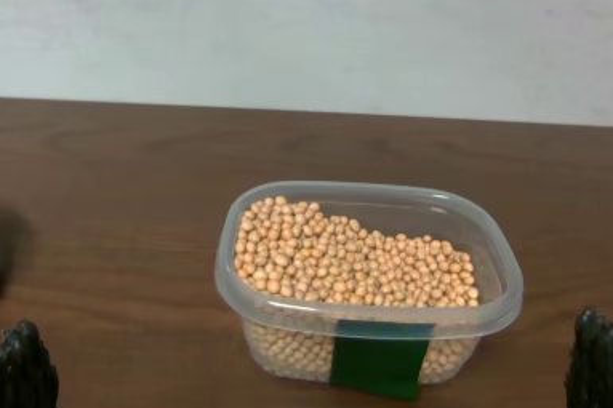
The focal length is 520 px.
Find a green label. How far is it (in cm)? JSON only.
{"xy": [375, 365], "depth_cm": 27.1}
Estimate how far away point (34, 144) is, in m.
0.513
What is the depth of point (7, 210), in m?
0.417
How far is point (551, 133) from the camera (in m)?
0.636
